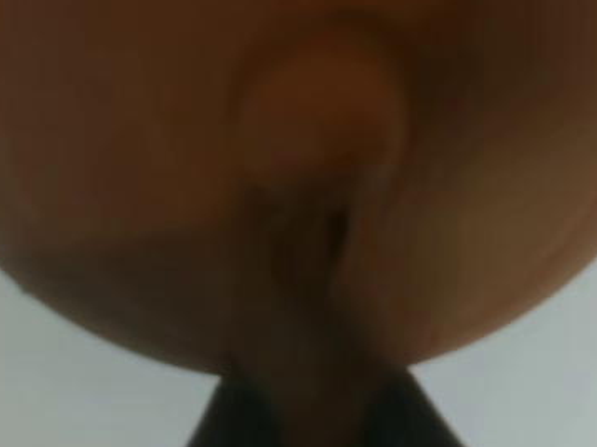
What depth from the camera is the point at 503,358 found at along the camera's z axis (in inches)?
7.72

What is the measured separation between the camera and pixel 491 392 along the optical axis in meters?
0.199

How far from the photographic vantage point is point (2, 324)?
0.604ft

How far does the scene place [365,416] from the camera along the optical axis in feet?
0.350

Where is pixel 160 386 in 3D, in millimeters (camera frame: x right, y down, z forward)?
(-26, 31, 192)

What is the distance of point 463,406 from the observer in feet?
0.653

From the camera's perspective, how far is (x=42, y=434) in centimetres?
19.3

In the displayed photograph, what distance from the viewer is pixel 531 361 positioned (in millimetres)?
197

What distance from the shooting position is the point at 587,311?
0.636 feet

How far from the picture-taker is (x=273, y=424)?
0.107 m

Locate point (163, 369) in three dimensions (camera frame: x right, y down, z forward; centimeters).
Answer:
(-2.6, 2.8, 19.1)

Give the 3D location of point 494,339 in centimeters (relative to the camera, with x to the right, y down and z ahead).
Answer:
(3.7, 2.2, 19.4)
